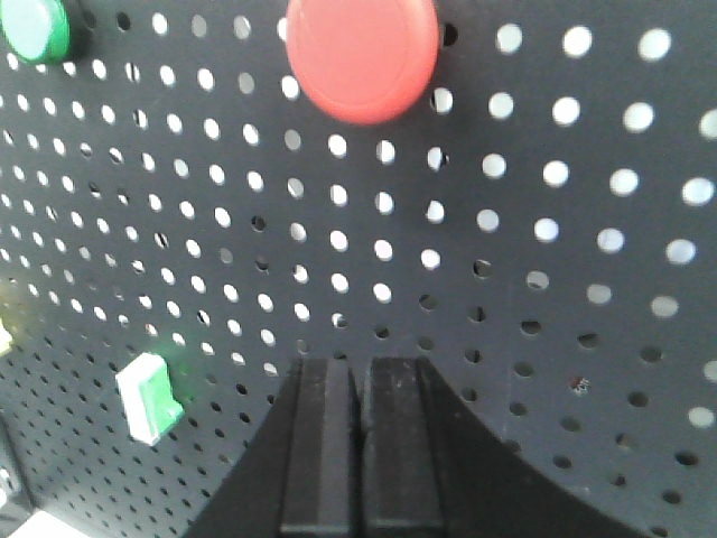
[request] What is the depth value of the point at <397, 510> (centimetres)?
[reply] 6.6 centimetres
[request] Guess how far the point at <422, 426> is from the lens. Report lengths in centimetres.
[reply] 8.3 centimetres
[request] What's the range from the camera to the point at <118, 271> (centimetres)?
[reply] 25.4 centimetres
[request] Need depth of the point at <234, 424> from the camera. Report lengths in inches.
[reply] 10.1 inches
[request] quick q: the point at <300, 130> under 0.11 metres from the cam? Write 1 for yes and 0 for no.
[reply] 0
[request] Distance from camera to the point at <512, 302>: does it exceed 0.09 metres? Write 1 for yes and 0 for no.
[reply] 1
